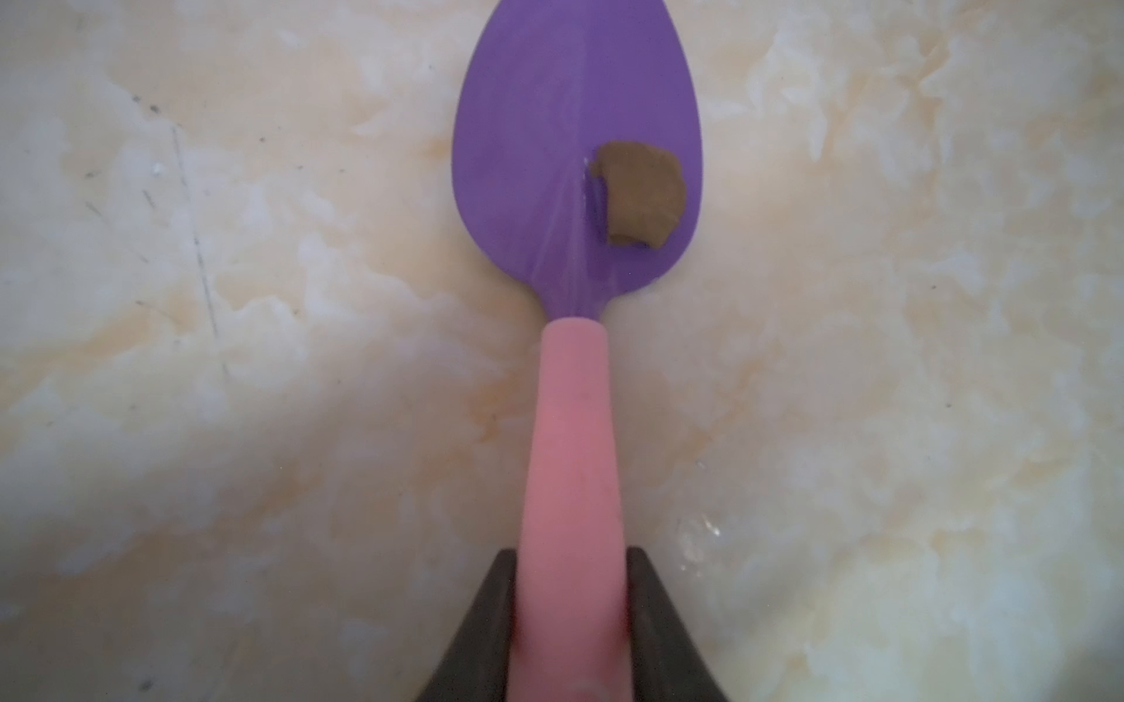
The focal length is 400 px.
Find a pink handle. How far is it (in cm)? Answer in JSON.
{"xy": [571, 615], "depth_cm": 7.2}
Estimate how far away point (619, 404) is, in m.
0.110
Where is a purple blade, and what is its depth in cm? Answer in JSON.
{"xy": [579, 76], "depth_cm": 11.4}
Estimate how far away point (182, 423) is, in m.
0.096
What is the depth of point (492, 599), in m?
0.069
